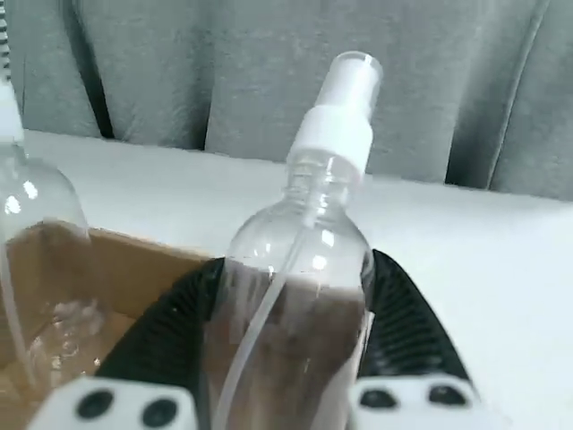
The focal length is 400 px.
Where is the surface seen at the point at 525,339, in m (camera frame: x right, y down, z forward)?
(0.150, 0.080, 0.262)

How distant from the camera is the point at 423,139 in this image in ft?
1.255

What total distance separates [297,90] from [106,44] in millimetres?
181

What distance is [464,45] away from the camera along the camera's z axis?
1.098 ft

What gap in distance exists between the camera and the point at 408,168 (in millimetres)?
407

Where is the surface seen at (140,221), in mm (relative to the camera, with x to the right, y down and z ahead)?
(-124, 5, 328)

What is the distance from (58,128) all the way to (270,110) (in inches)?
9.34

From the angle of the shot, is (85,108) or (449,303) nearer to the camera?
(449,303)

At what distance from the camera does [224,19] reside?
349 millimetres

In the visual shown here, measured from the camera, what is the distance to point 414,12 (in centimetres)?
32.6

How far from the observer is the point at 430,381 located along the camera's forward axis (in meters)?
0.080

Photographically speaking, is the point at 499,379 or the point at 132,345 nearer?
the point at 132,345

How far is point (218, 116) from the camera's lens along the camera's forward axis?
402 mm

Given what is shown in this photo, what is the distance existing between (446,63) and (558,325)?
220mm

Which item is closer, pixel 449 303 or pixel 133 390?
pixel 133 390

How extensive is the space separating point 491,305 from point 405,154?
0.554 ft

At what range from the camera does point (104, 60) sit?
1.261 ft
